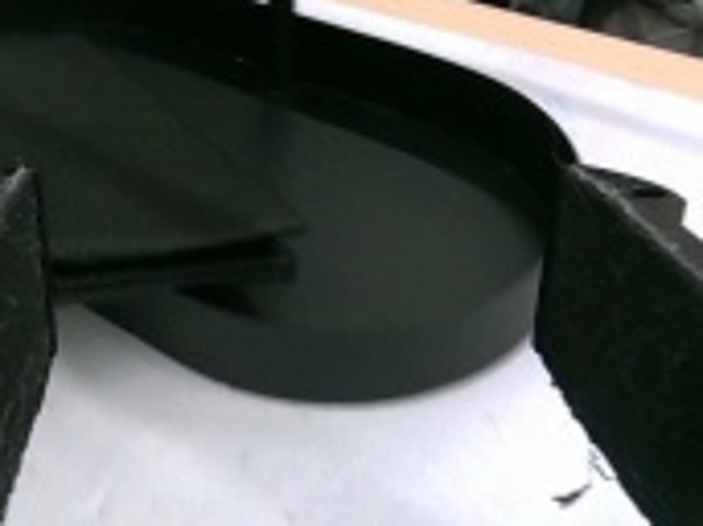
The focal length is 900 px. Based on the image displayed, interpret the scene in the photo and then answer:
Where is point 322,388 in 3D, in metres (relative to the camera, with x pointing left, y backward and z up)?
(0.009, -0.245, -0.034)

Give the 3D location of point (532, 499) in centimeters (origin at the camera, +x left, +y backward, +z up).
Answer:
(-4.4, -23.1, -5.9)

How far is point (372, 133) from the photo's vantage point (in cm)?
35.6

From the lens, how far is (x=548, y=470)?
0.780 ft

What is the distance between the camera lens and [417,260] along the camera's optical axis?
0.979 ft

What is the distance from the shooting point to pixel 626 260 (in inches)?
3.80

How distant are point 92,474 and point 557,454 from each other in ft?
0.399

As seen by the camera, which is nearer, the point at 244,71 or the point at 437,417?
the point at 437,417

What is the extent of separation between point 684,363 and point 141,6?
36.8 cm

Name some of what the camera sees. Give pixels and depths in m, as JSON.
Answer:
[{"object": "tray", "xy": [384, 343], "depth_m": 0.235}]

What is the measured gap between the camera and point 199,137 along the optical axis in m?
0.294

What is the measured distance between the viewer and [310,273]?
0.957ft

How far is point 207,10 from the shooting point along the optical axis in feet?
1.275

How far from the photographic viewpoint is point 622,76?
425mm

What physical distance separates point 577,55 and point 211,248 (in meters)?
0.268

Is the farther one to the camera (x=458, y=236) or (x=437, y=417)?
(x=458, y=236)

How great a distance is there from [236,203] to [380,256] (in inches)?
2.38

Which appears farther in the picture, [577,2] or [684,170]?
[577,2]
